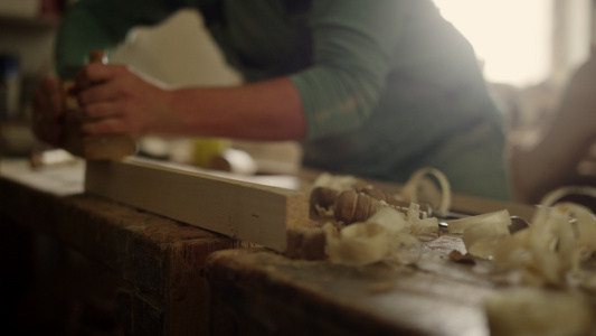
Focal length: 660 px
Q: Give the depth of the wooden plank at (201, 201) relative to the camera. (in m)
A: The wooden plank at (201, 201) sits about 0.788 m away.
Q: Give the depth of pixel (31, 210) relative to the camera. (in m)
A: Pixel (31, 210) sits about 1.073 m away.
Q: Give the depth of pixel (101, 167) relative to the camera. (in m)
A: Pixel (101, 167) sits about 0.994 m away.
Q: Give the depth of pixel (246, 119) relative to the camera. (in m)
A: Pixel (246, 119) sits about 0.972 m away.
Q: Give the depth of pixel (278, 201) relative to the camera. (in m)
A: Pixel (278, 201) sits about 0.692 m away.
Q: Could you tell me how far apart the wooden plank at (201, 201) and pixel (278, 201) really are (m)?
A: It's about 0.135 m.
